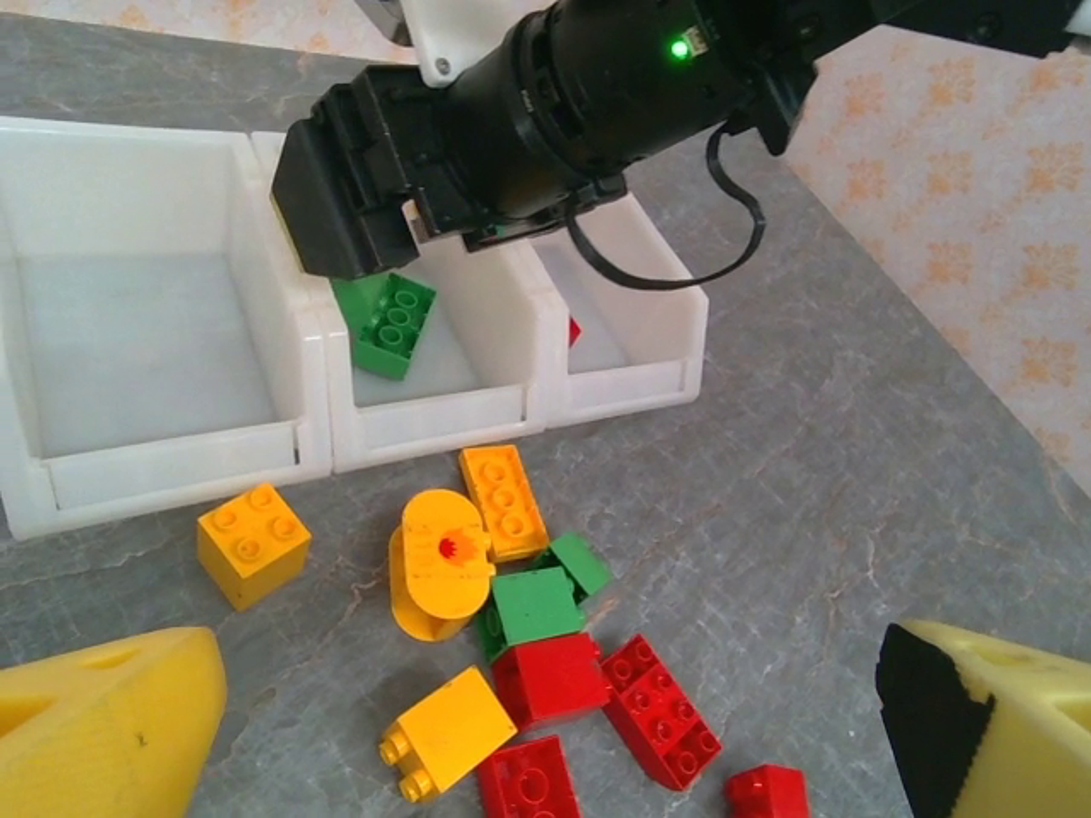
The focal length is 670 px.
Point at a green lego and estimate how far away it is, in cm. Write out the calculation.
Position in the image: (532, 605)
Opposite edges: (477, 625), (574, 591)
Size in the image = sqrt((574 - 477)**2 + (625 - 591)**2) = 103 px
Actual size ~ 4.8 cm
Depth = focal length * actual size / size in the image = 670 * 4.8 / 103 = 31.2 cm
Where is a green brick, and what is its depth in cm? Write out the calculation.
Position in the image: (570, 553)
Opposite edges: (550, 545), (597, 592)
Size in the image = sqrt((597 - 550)**2 + (592 - 545)**2) = 66 px
Actual size ~ 3.2 cm
Depth = focal length * actual size / size in the image = 670 * 3.2 / 66 = 32.5 cm
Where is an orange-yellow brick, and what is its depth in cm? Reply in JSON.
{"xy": [251, 541], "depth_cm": 26.4}
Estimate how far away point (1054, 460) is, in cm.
63.0
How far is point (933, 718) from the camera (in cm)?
8.0
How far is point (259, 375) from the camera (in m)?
0.355
